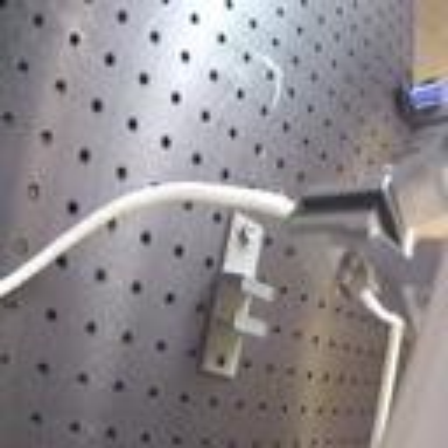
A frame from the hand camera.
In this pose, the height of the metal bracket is 3.0 cm.
